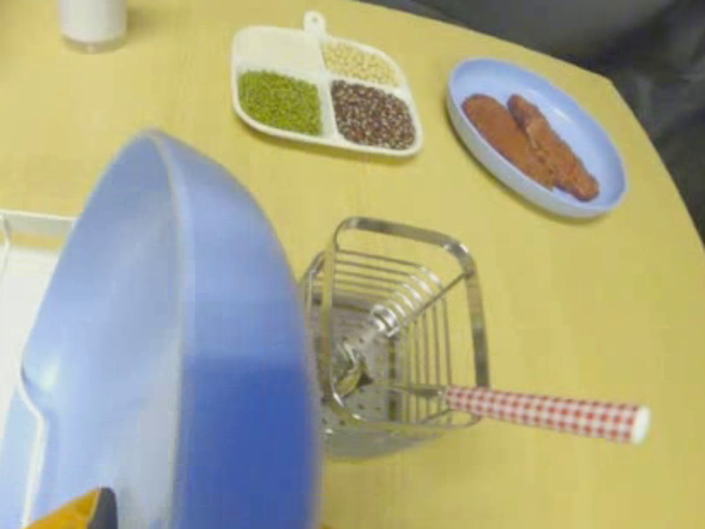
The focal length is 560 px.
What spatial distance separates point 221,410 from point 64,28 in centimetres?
47.4

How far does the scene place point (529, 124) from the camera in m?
0.538

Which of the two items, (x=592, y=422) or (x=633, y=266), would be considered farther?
(x=633, y=266)

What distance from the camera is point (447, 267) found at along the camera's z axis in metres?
0.411

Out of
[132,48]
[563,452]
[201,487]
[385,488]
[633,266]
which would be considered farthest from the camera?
[633,266]

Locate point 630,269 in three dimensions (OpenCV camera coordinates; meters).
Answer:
(0.278, 0.003, 0.503)

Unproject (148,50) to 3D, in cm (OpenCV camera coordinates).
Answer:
(-17.2, -22.7, 45.1)

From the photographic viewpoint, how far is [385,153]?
1.416 feet

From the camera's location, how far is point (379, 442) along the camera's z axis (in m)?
0.270

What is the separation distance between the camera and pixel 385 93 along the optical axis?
48.5 centimetres

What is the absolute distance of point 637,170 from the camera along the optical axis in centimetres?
62.6

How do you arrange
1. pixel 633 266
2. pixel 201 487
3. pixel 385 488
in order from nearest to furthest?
pixel 201 487
pixel 385 488
pixel 633 266

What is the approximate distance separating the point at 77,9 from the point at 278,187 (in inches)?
9.70

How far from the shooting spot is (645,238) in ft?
1.793

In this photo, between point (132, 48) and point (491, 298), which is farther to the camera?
point (132, 48)

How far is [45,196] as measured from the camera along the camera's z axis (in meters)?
0.327

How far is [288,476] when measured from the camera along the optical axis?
2.89 inches

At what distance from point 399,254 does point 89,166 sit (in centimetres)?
22.8

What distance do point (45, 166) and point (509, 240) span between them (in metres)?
0.362

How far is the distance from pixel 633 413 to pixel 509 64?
0.510 metres

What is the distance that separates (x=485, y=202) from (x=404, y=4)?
0.490m

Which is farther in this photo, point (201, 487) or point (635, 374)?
point (635, 374)

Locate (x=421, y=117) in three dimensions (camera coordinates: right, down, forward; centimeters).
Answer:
(7.0, -15.3, 50.3)
